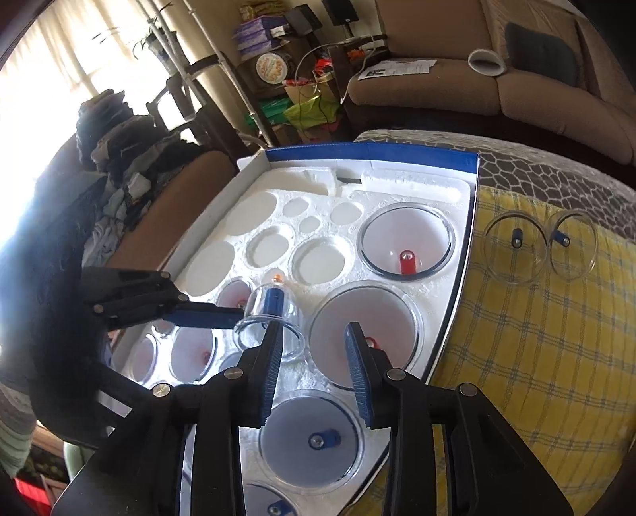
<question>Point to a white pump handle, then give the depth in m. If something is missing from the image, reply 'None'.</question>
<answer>None</answer>
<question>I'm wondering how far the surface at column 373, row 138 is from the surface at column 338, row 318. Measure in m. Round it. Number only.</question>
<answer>0.41</answer>
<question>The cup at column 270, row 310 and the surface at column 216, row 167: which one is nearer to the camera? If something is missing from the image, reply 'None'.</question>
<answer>cup at column 270, row 310</answer>
